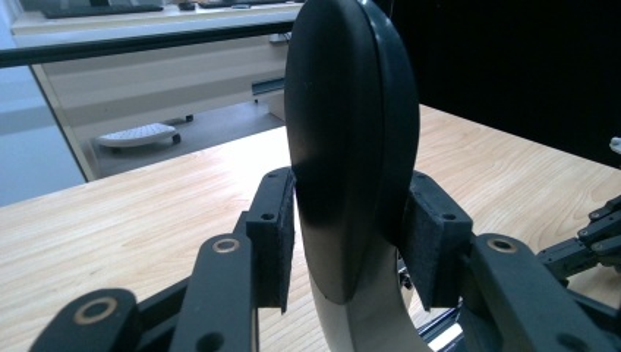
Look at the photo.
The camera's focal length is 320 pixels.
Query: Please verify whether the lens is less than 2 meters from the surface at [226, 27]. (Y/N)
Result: Y.
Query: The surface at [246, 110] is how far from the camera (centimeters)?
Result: Approximately 231.4 centimeters.
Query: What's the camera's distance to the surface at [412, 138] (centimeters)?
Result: Approximately 7.8 centimeters.
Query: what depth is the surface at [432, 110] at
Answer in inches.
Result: Approximately 27.1 inches.
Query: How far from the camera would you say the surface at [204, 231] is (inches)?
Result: Approximately 14.9 inches.
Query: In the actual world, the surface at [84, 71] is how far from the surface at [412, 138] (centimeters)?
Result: Approximately 142.5 centimeters.
